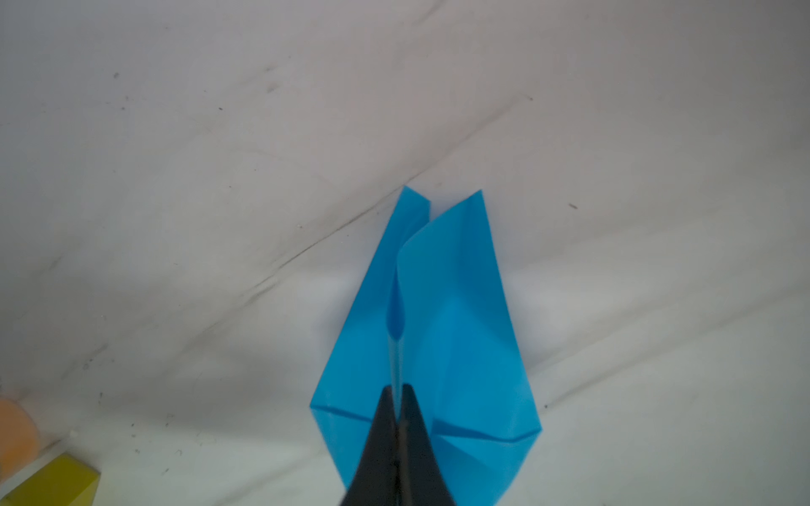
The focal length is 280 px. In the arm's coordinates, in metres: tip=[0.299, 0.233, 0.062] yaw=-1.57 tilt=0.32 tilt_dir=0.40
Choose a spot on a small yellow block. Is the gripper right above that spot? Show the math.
Small yellow block: at (63, 483)
Where the gripper would land: (404, 328)
Gap right in the image: about -0.207 m
Gap up in the image: about -0.102 m
Image right, in the arm's axes = (cos(yaw), sin(yaw)) = (cos(-1.57), sin(-1.57)) = (0.001, -1.000)
Image up, in the arm's axes = (-sin(yaw), cos(yaw)) = (1.000, 0.001)
Move = gap right * image right + gap up * image up = -0.207 * (0.001, -1.000) + (-0.102) * (1.000, 0.001) = (-0.102, 0.207) m
New position = tip + move = (0.299, 0.233) + (-0.102, 0.207) = (0.197, 0.440) m
Distance to move = sqrt((-0.102)^2 + 0.207^2) = 0.231 m
Lined up (within 0.02 m)? 0.231 >= 0.02, so no
